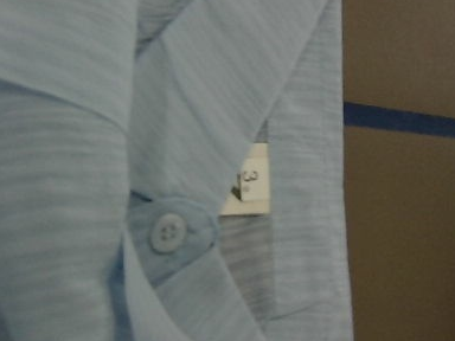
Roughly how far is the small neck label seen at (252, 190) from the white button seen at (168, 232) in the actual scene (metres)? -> Just about 0.038m.
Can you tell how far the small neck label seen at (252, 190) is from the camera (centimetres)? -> I'd estimate 19.5cm.
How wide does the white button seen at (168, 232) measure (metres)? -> 0.011m
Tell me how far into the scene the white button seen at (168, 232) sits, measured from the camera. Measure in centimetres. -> Roughly 17.2cm.
